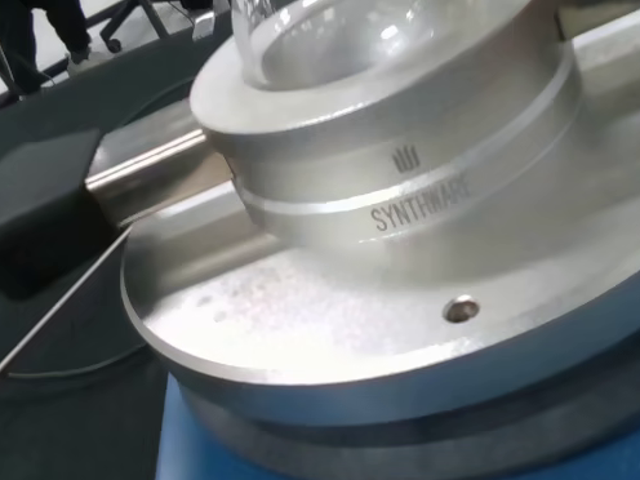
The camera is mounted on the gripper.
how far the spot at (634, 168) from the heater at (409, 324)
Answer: 47 mm
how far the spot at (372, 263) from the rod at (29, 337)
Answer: 252 mm
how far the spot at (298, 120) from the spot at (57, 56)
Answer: 3374 mm
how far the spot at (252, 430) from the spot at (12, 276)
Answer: 60 mm
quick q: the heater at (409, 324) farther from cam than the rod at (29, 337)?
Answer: no
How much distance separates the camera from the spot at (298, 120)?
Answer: 136 mm
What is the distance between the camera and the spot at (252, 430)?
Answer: 152 mm
